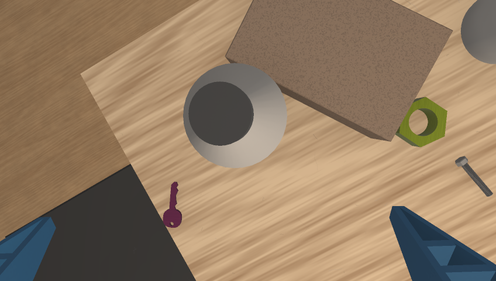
camera range to the nut located at (x=433, y=125)	312 mm
the key located at (x=172, y=211) z-depth	346 mm
the nut located at (x=433, y=125) ↔ the bolt located at (x=473, y=175) distance	60 mm
lens-to-bolt located at (x=473, y=175) distance	316 mm
the spot at (x=391, y=253) depth from viewpoint	333 mm
viewer distance to the bottle located at (x=234, y=115)	162 mm
true distance the spot at (x=299, y=77) to the box located at (x=342, y=57)	36 mm
